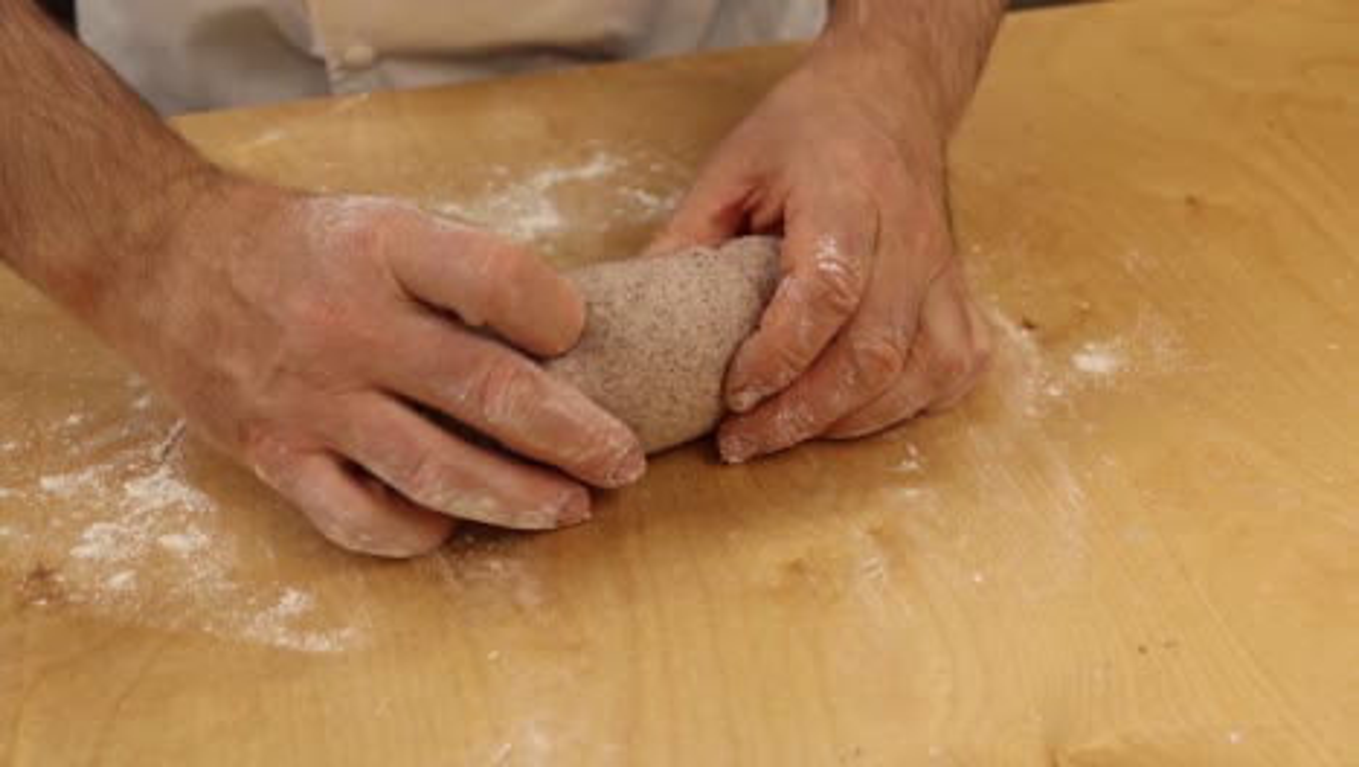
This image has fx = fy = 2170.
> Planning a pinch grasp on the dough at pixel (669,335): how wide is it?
The estimated width of the dough at pixel (669,335) is 3.0 inches.
